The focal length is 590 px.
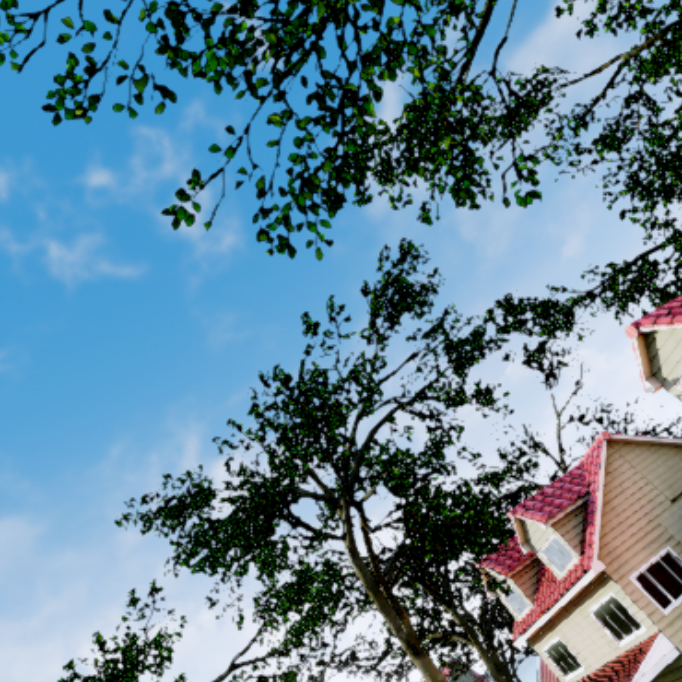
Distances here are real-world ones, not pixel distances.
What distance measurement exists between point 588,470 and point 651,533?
291cm

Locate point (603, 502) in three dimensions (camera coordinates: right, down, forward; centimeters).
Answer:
(918, 574, 2124)

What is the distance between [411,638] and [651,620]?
1663cm

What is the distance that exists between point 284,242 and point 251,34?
8.59ft

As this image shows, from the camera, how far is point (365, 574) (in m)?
34.6

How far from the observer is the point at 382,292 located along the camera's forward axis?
37668 millimetres

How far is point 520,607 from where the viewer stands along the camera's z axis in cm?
2499

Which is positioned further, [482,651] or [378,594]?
[482,651]

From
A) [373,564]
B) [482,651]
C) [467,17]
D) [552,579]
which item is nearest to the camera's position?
[467,17]

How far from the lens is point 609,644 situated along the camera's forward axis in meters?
20.8

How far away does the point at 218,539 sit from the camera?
36176mm

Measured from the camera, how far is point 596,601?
20.5 m

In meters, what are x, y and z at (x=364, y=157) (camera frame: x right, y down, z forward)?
(0.55, -4.84, 15.92)

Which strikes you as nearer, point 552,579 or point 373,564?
point 552,579

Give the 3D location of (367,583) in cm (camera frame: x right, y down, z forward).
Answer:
(145, 1425, 3423)

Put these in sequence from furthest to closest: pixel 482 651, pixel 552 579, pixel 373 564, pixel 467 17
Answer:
pixel 482 651 > pixel 373 564 > pixel 552 579 > pixel 467 17

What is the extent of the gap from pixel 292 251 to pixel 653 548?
18.5 metres

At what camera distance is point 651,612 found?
61.6 feet

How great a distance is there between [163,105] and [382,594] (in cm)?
3220

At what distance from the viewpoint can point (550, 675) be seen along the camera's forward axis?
28089 millimetres

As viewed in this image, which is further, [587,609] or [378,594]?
[378,594]

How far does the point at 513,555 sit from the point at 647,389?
517 inches

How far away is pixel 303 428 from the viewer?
2784 centimetres
